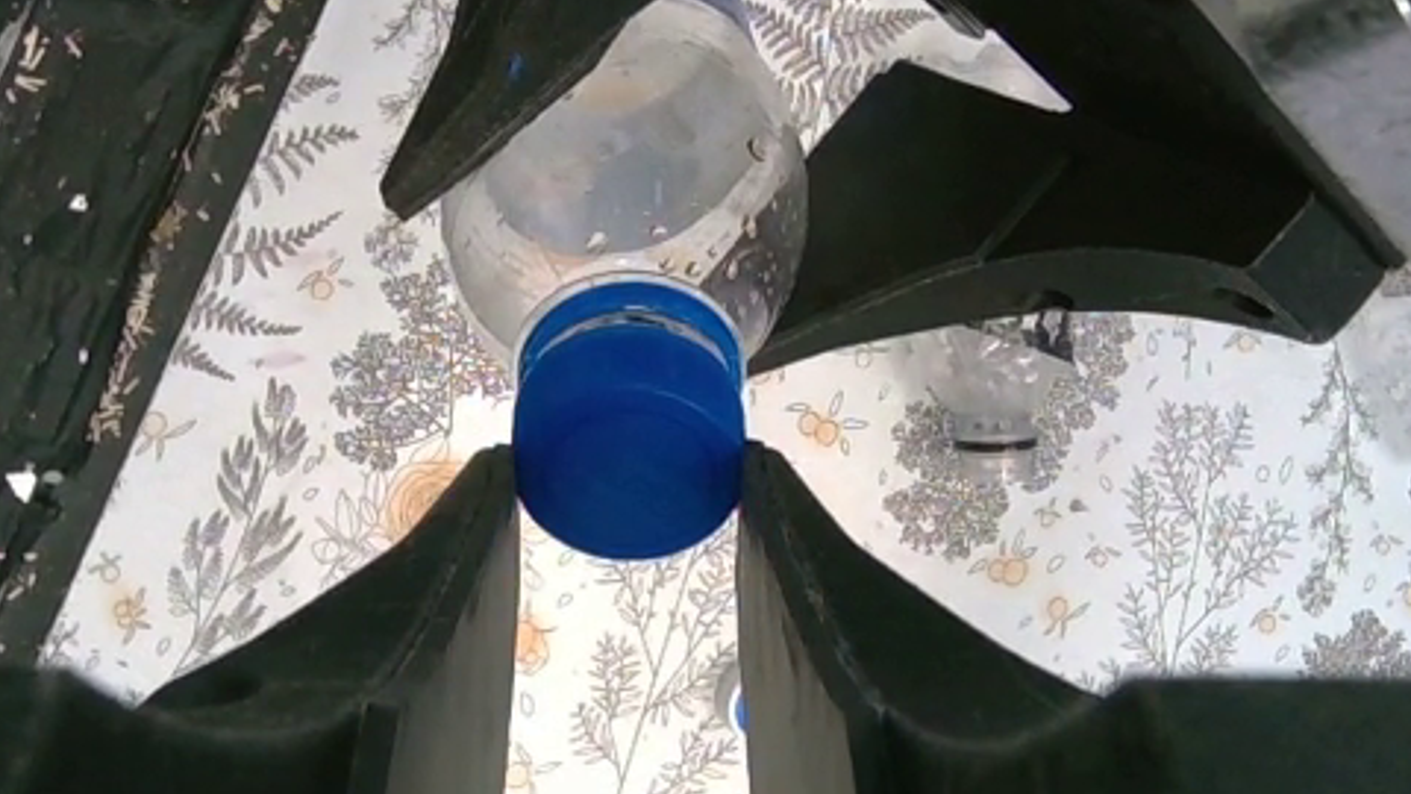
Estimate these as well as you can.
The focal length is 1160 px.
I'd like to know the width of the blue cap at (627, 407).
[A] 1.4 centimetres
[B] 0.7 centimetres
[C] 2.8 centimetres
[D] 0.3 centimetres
C

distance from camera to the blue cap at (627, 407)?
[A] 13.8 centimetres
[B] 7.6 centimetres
A

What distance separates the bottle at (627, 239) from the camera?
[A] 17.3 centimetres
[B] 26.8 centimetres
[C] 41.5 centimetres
A

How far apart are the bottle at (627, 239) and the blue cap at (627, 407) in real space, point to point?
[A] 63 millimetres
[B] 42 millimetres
B

